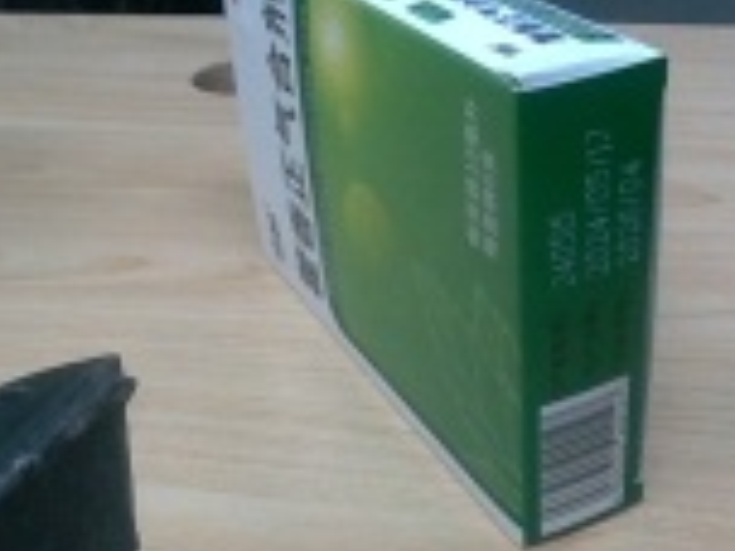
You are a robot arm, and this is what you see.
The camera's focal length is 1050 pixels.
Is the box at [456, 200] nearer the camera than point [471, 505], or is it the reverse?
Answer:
the box at [456, 200]
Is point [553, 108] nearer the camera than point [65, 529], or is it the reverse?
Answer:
point [65, 529]
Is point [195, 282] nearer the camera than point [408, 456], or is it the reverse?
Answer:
point [408, 456]
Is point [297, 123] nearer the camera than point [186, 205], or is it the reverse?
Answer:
point [297, 123]
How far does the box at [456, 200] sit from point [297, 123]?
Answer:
about 7.6 centimeters
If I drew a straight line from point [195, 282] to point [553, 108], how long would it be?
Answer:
about 16.3 centimeters
